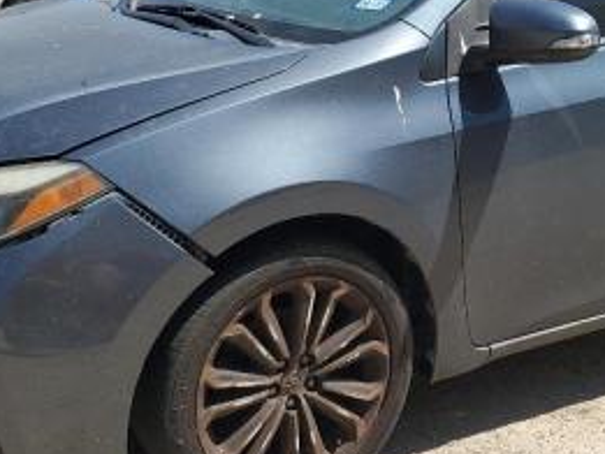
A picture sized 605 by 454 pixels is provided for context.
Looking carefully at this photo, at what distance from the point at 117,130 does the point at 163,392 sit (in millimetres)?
610

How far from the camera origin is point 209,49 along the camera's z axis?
120 inches

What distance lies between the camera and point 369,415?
310cm

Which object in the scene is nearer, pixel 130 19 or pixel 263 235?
pixel 263 235

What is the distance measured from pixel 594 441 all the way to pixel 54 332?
5.41ft

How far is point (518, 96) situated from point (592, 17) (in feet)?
1.02

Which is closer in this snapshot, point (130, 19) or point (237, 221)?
point (237, 221)

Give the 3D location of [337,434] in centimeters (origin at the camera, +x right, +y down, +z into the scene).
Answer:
(9, 54, 310)

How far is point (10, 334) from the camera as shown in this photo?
8.50 feet

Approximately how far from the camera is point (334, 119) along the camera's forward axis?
9.41 ft

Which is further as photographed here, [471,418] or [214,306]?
[471,418]

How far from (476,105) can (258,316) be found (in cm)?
79

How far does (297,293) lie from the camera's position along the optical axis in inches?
114

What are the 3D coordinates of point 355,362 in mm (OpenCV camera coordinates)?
(138, 345, 3039)

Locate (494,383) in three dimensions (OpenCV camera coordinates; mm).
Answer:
(621, 503, 3804)

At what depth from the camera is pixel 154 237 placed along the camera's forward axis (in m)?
2.65

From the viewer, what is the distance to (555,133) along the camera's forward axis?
312 centimetres

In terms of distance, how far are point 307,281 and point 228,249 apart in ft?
0.78

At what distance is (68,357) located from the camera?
8.67ft

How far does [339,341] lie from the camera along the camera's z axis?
2976mm

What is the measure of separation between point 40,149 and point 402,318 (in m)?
1.01
